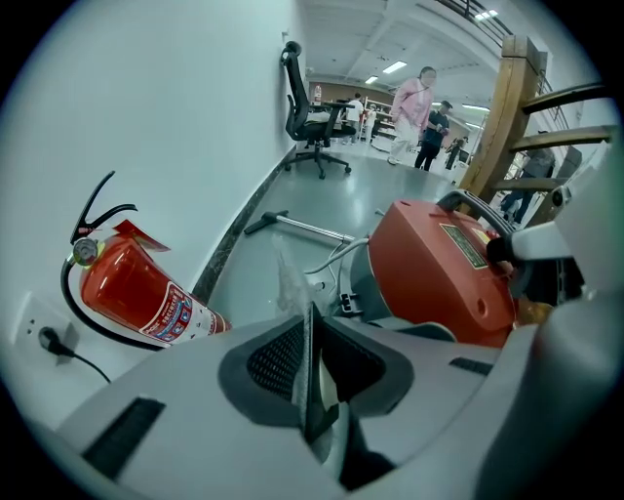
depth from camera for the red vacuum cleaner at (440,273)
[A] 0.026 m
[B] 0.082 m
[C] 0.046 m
[B] 0.082 m
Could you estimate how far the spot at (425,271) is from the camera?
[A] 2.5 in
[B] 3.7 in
[B] 3.7 in
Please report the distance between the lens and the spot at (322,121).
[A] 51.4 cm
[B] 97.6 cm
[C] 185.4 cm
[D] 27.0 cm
[B] 97.6 cm
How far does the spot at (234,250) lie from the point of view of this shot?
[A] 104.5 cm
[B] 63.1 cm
[B] 63.1 cm
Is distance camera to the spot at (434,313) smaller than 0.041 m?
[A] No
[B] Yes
[A] No
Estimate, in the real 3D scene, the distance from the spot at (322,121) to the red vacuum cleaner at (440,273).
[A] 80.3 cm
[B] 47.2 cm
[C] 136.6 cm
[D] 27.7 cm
[C] 136.6 cm
